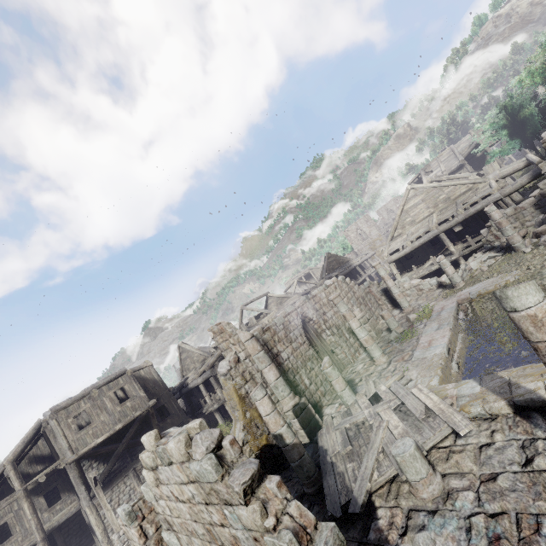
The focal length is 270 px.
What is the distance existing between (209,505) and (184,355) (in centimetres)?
2529

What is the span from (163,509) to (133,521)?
1392 mm

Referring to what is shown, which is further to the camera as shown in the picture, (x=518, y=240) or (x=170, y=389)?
(x=170, y=389)

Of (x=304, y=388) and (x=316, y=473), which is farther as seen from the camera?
(x=304, y=388)

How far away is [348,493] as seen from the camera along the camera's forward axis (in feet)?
21.9

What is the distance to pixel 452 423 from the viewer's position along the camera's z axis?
6.29 metres

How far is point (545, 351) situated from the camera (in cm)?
387

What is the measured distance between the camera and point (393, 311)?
20.7 metres

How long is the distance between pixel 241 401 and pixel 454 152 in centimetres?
4151

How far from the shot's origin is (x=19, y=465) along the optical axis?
66.1 feet

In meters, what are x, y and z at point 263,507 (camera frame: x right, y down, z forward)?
(-0.15, 3.47, 4.05)

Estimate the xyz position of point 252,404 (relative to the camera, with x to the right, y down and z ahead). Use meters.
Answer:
(-0.82, 5.20, 10.77)

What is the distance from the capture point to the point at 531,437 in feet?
18.1

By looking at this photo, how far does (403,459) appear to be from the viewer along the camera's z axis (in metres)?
5.86

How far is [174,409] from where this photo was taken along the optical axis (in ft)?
70.7

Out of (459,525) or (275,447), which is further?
(275,447)

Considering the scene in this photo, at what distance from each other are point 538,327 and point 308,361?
10.9 meters

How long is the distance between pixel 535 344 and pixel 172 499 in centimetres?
730

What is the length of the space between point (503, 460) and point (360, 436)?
370cm

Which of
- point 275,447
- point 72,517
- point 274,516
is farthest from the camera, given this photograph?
point 72,517

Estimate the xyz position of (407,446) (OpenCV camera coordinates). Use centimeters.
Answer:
(295, 381, 599)

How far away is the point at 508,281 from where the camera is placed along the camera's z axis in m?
12.6

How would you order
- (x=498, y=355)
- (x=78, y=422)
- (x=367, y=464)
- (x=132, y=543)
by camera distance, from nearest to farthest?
(x=367, y=464)
(x=132, y=543)
(x=498, y=355)
(x=78, y=422)
